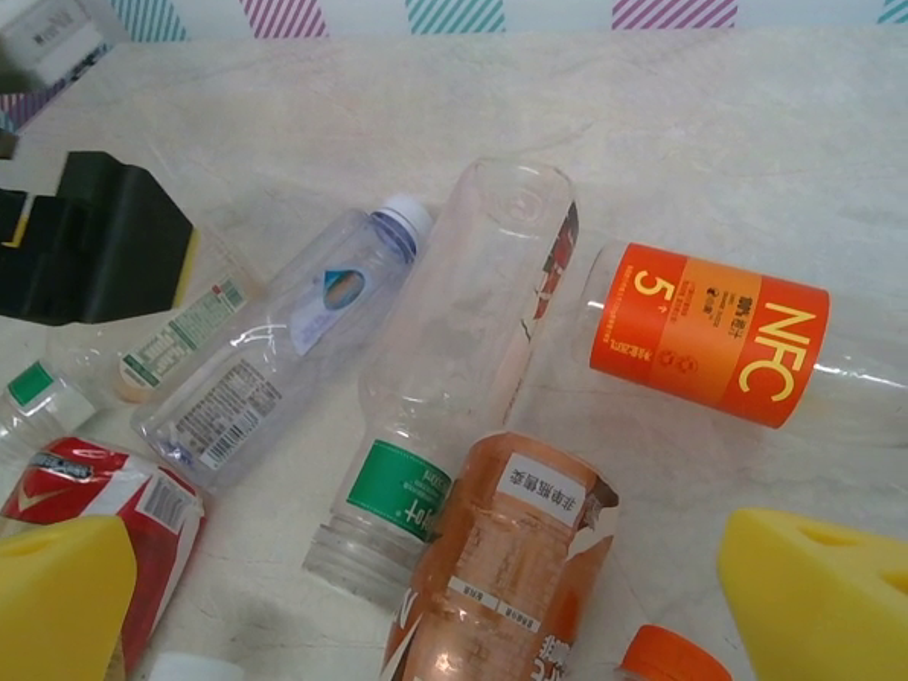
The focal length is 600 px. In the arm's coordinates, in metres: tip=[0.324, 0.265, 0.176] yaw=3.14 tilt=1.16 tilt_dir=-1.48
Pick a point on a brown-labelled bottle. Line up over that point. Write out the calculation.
Brown-labelled bottle: at (505, 561)
Where the gripper would land: (499, 666)
Gap right in the image ~ 0.005 m
Gap up in the image ~ 0.028 m
Image right, in the arm's axes = (cos(yaw), sin(yaw)) = (cos(3.14), sin(3.14)) = (-1.000, 0.002)
Image up, in the arm's axes = (-sin(yaw), cos(yaw)) = (-0.002, -1.000)
Move = gap right * image right + gap up * image up = 0.005 * (-1.000, 0.002) + 0.028 * (-0.002, -1.000) = (-0.005, -0.028) m
New position = tip + move = (0.324, 0.265) + (-0.005, -0.028) = (0.319, 0.237) m
Length of the move = sqrt((-0.005)**2 + (-0.028)**2) = 0.028 m
Lined up to begin with (within 0.02 m)? 0.028 >= 0.02, so no
